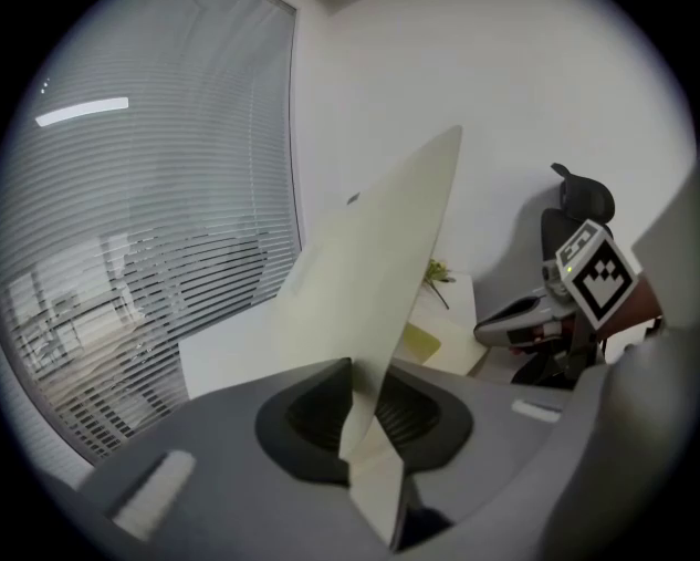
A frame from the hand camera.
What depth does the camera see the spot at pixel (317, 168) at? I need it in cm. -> 63.2 centimeters
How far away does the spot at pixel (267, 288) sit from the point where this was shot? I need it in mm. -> 571 millimeters
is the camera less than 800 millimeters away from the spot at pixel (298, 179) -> yes
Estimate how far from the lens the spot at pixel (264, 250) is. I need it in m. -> 0.548 meters
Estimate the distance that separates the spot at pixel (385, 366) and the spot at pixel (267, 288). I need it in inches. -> 22.8 inches
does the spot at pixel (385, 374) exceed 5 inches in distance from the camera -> no
